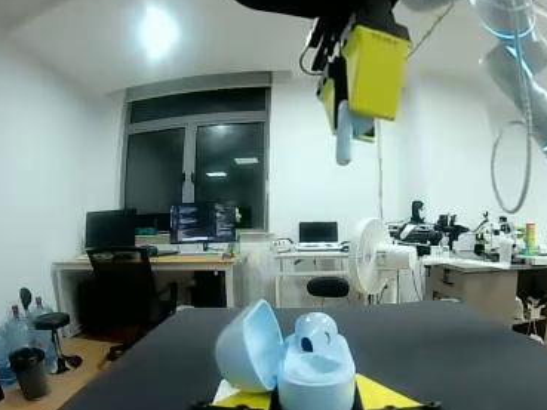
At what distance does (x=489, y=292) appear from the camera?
1268 millimetres

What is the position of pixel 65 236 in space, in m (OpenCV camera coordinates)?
(-1.798, 0.175, 2.253)

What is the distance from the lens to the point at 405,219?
2.636m

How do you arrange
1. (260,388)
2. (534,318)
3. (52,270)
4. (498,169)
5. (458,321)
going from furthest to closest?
(498,169) > (52,270) > (534,318) > (458,321) > (260,388)

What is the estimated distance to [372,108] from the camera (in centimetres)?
11.8

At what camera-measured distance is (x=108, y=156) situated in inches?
115.52

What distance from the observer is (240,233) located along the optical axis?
2.741 meters

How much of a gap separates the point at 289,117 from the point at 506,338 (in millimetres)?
2714

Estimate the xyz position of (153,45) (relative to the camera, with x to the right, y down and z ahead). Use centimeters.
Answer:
(-102.0, -136.0, 222.4)

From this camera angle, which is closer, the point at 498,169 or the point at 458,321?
the point at 458,321

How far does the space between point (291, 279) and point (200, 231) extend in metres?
0.798

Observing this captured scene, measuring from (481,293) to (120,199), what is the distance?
10.365 feet

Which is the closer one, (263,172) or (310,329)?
(310,329)

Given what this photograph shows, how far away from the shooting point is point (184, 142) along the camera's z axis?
9.924 ft

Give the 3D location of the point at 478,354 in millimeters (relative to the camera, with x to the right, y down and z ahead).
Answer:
(291, 206, 337)

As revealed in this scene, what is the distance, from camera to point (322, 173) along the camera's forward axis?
278.2cm

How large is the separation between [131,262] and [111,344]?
922mm

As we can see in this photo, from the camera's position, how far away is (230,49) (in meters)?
2.454

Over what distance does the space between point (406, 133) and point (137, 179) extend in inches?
107.00

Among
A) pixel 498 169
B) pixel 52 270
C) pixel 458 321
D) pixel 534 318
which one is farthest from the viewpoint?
pixel 498 169

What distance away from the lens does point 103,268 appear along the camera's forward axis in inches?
65.24

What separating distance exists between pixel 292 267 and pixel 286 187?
0.766 metres

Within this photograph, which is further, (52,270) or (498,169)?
(498,169)
